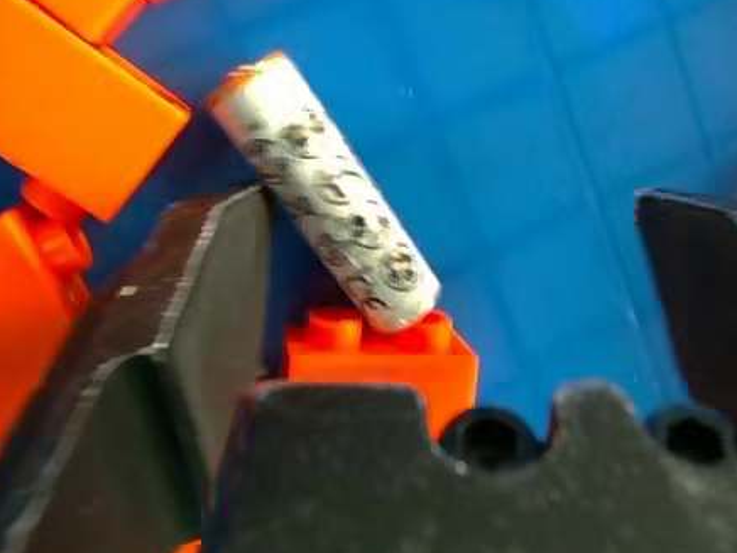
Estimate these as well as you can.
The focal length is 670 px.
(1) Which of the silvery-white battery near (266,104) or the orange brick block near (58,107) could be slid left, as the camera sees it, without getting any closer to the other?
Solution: The orange brick block.
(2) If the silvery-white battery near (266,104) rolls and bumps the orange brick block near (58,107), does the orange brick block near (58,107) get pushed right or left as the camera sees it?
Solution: Left.
